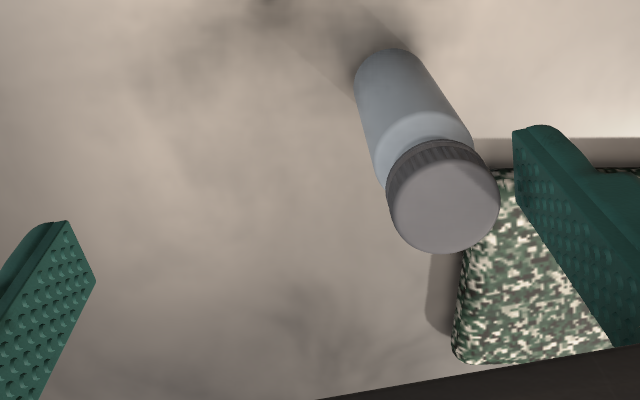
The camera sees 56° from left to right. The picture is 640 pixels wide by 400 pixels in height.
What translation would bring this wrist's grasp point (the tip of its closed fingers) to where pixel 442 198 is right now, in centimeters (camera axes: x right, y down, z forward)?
(3.3, -0.3, -2.4)

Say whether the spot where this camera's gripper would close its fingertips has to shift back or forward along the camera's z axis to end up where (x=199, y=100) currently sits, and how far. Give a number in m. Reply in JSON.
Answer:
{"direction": "forward", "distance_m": 0.057}

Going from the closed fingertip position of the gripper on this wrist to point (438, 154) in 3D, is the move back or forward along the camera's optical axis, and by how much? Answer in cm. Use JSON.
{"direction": "back", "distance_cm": 2.5}

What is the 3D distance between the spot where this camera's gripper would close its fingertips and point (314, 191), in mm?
76

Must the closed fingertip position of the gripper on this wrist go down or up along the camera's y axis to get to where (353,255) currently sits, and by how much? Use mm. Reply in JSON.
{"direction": "down", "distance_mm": 20}

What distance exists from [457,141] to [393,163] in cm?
1.8

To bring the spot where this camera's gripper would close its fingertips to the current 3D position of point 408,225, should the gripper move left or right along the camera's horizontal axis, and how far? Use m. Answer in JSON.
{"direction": "right", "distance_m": 0.026}

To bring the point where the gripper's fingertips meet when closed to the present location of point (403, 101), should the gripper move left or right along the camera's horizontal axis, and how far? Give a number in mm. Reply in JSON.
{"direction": "right", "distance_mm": 28}

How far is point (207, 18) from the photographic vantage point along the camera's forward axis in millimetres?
197

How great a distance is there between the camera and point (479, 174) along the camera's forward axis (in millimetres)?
126

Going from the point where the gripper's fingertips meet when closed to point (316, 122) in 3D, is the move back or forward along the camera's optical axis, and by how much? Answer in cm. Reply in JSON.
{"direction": "forward", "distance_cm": 6.3}

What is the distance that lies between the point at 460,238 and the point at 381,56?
0.08m

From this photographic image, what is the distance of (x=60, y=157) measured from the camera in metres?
0.22

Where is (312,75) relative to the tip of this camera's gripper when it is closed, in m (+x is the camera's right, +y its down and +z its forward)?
(0.004, -0.045, 0.054)

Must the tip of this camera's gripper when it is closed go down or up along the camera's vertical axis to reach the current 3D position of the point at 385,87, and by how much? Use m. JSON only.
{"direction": "up", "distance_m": 0.034}

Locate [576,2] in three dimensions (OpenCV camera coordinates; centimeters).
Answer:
(8.5, -6.5, 19.8)

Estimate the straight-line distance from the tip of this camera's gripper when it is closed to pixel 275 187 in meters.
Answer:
0.07

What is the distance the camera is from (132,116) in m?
0.21

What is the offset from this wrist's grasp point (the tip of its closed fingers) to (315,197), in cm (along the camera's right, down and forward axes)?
(0.5, -0.3, 7.7)
